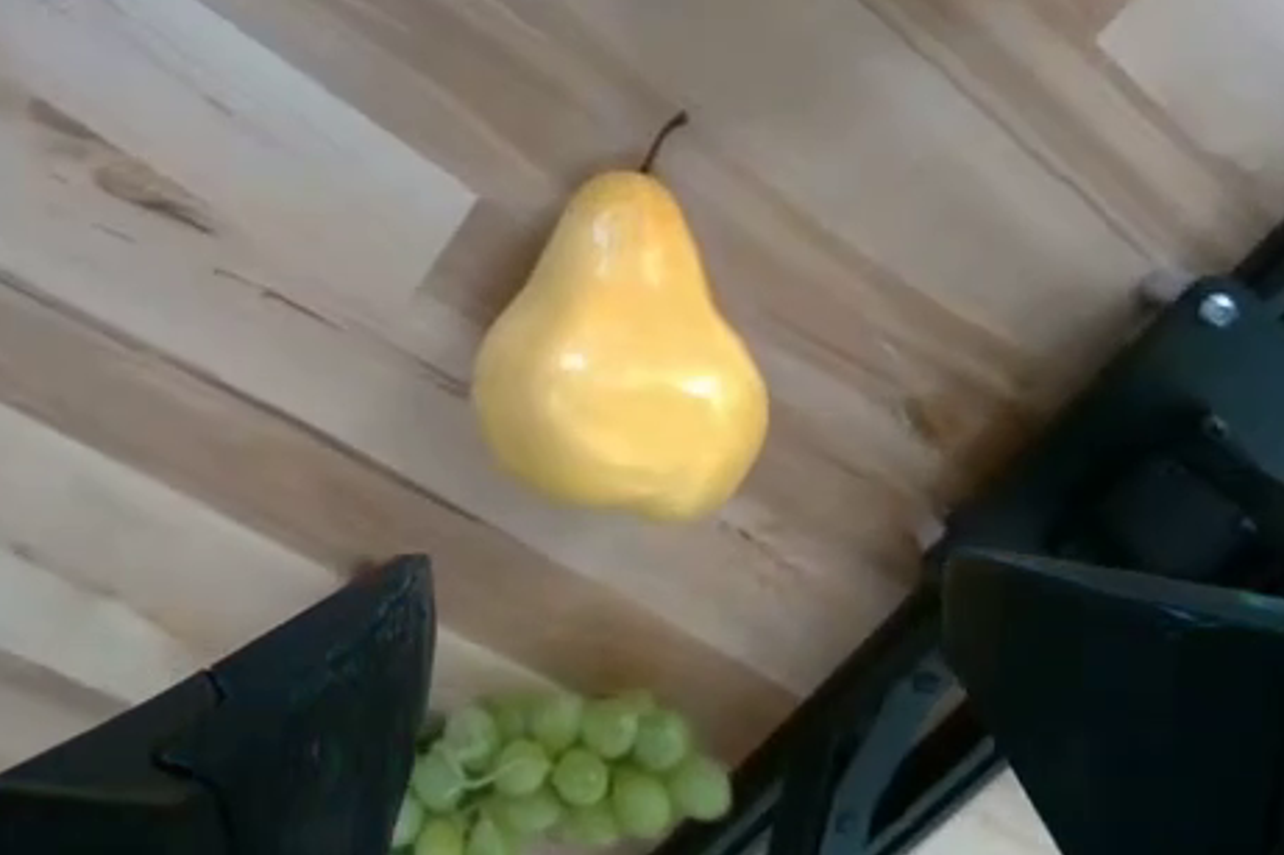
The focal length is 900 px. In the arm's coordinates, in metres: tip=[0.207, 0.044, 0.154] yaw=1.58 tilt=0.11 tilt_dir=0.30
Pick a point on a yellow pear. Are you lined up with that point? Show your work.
Yellow pear: pixel (622, 391)
Where the gripper would land: (639, 291)
Offset right in the image ≈ -0.004 m
Offset up in the image ≈ -0.021 m
Image right, in the arm's axes = (cos(yaw), sin(yaw)) = (cos(1.58), sin(1.58)) = (-0.009, 1.000)
Image up, in the arm's axes = (-sin(yaw), cos(yaw)) = (-1.000, -0.009)
Move = offset right · image right + offset up · image up = -0.004 · (-0.009, 1.000) + (-0.021) · (-1.000, -0.009) = (0.021, -0.004) m
New position = tip + move = (0.207, 0.044) + (0.021, -0.004) = (0.228, 0.040) m
Length of the move = √(0.021² + (-0.004)²) = 0.021 m
Lined up (within 0.02 m)? 0.021 ≥ 0.02, so no
